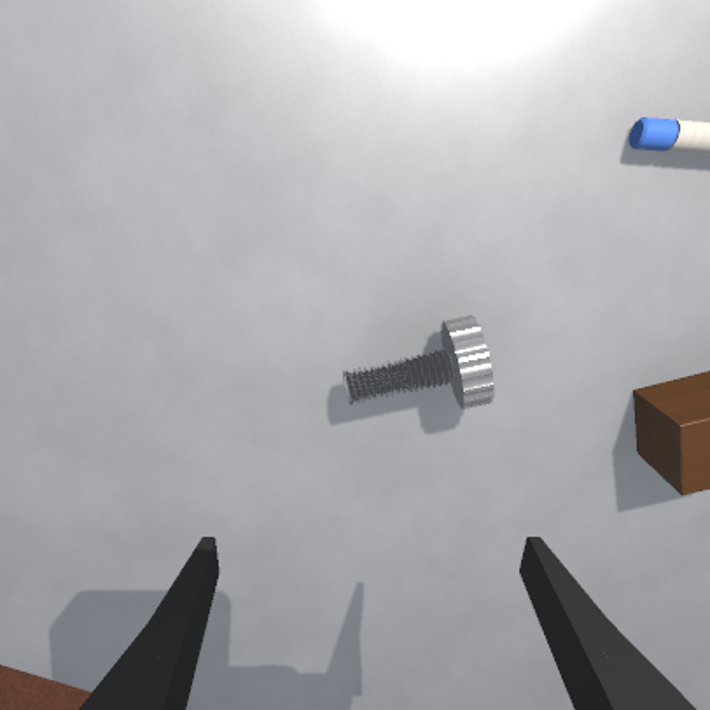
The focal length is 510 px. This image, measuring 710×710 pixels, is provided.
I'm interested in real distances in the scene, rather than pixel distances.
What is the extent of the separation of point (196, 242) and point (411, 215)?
91 mm

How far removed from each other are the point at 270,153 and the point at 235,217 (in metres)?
0.029

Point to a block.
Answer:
[702, 432]

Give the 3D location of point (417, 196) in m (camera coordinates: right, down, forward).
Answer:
(0.025, -0.064, 0.212)

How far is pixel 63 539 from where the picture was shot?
10.37 inches

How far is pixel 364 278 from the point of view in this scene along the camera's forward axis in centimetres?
22.2

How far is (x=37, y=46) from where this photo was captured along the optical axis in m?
0.188

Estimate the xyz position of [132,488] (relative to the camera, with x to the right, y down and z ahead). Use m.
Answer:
(-0.115, 0.069, 0.254)

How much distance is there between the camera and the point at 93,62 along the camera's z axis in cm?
19.0

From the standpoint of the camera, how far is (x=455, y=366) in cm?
20.8

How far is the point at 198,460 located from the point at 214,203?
0.124m

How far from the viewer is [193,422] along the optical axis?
243 mm

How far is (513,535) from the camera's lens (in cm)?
27.4

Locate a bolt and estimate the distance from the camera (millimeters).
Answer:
(434,369), 213 millimeters

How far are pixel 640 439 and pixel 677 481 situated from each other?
0.095 feet

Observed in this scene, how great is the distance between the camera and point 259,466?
25.3 cm
